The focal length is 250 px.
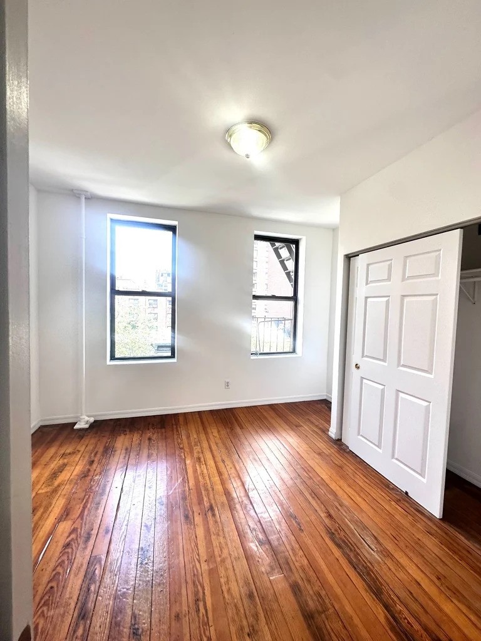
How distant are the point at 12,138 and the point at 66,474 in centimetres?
245

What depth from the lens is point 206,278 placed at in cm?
323

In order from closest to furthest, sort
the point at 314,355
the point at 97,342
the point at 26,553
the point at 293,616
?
the point at 26,553
the point at 293,616
the point at 97,342
the point at 314,355

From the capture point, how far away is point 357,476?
6.85 ft

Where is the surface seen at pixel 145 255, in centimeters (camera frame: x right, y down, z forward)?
(-119, -81, 317)

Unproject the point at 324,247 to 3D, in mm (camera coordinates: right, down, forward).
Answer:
(1235, -1070, 3693)

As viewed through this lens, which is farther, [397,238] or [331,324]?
[331,324]

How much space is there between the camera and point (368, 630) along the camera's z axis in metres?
1.09

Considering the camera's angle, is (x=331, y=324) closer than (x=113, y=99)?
No

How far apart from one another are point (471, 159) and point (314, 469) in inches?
96.0

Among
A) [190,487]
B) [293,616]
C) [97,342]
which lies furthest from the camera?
[97,342]

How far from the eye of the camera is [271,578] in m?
1.27

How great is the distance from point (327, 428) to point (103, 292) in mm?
3030

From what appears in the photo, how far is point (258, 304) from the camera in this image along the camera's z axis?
3.59 metres

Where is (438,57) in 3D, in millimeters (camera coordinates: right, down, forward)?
(911, -1211, 1161)

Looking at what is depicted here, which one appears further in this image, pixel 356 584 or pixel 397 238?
pixel 397 238

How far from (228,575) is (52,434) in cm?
234

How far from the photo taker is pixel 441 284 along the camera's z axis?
1664 mm

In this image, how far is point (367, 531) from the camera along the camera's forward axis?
5.13 ft

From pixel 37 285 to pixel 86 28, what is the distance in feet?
7.90

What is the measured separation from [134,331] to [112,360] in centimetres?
43

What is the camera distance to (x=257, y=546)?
1447mm

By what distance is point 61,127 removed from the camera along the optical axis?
1.69 meters
